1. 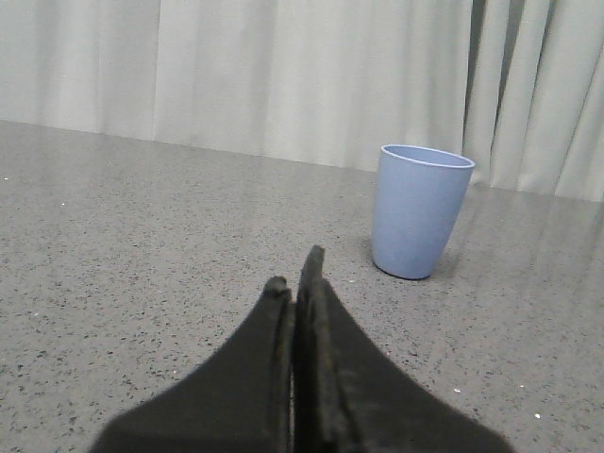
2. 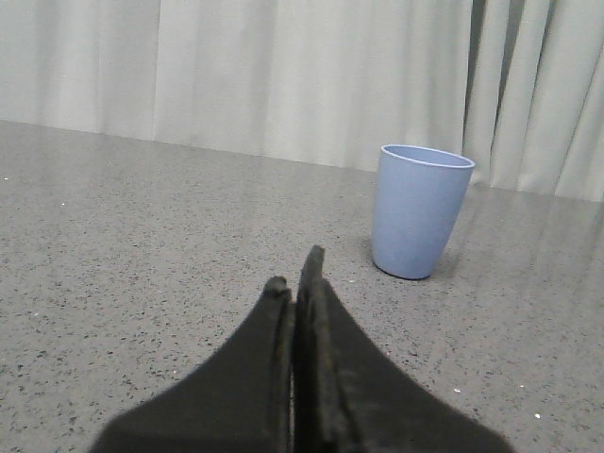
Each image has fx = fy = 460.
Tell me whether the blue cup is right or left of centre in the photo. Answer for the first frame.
right
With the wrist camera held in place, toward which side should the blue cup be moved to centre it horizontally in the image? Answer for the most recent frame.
left
